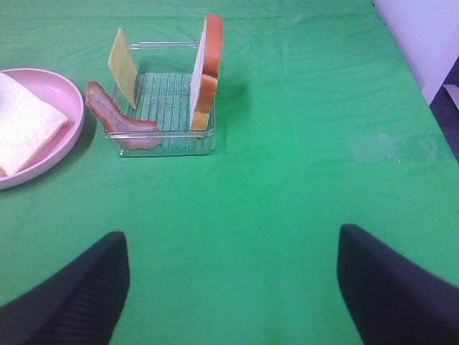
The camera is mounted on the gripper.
Question: Is the separation between the cheese slice @ (31, 121) and the tool tip below 30 cm? Yes or no?
Answer: No

Question: For the fingertips to meet the bread @ (204, 78), what sideways, vertical and forward/back shift is required?
Answer: 2.2 cm left; 1.2 cm up; 31.7 cm forward

Question: The gripper needs to line up with the bacon strip @ (99, 102); what side-to-side move does that take?
Answer: 14.5 cm left

